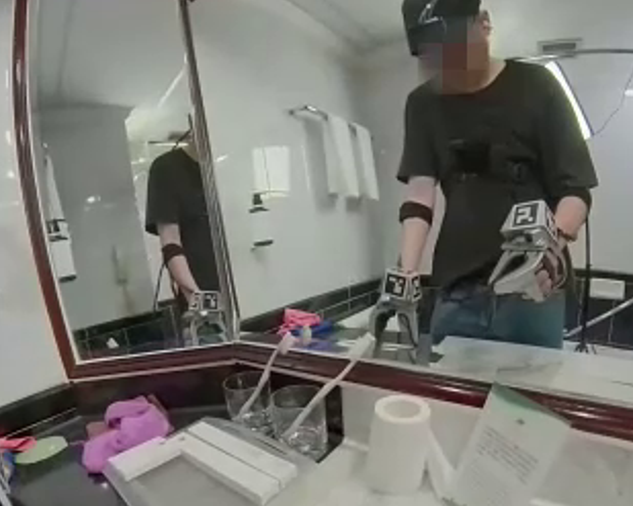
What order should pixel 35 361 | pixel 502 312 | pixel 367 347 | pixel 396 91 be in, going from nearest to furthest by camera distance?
1. pixel 367 347
2. pixel 35 361
3. pixel 502 312
4. pixel 396 91

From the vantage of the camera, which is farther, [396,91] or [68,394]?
[396,91]

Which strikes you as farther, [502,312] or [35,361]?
[502,312]

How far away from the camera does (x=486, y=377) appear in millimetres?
305

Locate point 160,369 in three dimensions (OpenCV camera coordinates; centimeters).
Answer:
(-30.4, 21.5, 52.1)

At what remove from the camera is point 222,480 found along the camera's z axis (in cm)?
26.0

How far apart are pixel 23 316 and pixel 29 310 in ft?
0.06

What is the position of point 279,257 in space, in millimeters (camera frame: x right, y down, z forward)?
(-129, 12, 1119)

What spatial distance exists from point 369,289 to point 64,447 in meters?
1.55

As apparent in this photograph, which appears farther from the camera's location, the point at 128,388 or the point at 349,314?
the point at 349,314

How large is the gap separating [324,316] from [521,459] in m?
1.13

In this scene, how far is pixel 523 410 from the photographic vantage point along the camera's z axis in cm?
23.8

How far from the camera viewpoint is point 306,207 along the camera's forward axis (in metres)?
1.29

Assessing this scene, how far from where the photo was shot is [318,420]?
0.38 m

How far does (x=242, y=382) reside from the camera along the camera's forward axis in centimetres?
47.2

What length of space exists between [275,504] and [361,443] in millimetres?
182

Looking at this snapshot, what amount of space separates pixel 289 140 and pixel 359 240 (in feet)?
2.04

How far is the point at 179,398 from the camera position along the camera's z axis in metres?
0.53

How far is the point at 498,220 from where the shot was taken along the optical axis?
83.4 cm

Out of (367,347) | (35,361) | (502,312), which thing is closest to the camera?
(367,347)

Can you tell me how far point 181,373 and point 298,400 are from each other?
27.0cm

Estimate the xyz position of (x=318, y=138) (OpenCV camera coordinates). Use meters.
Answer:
(0.016, -0.498, 1.406)

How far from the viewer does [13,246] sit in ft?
1.51
